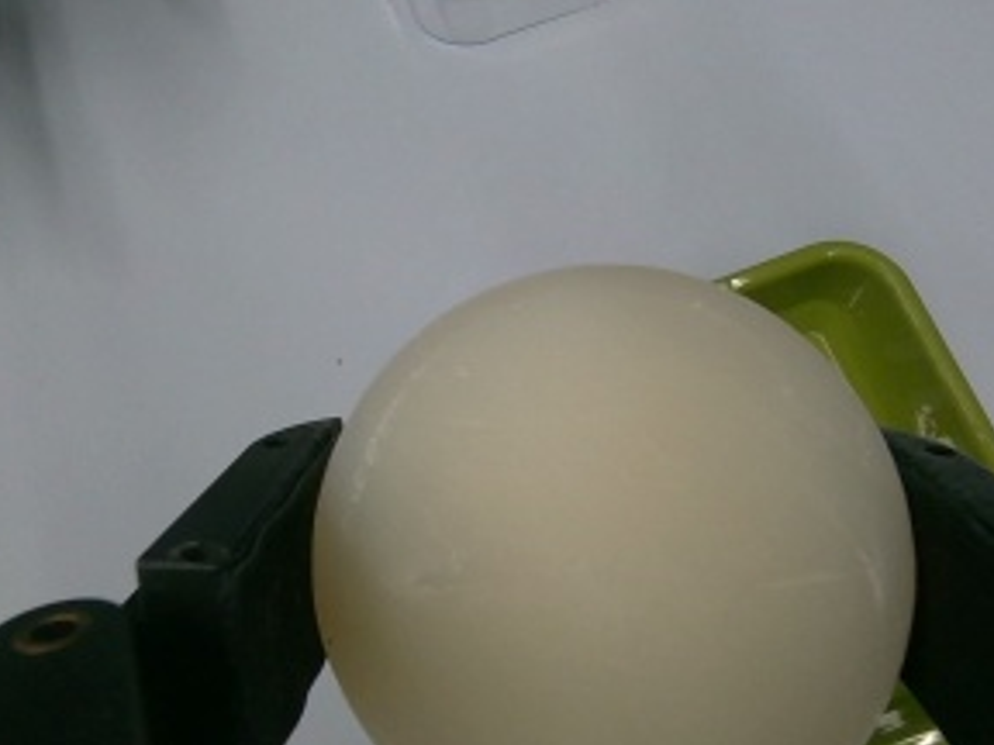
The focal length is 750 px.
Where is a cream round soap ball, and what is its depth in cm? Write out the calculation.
Pixel: (616, 539)
Opposite edges: (315, 546), (909, 546)
Size in the image = 909 - 315 = 594 px
Physical size ≈ 6.3 cm
Distance = focal length · physical size / size in the image = 750 · 6.3 / 594 = 8.0 cm
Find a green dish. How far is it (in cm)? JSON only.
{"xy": [833, 287], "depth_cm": 21.6}
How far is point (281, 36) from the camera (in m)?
0.29
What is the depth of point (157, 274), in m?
0.26
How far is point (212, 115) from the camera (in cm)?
28.0
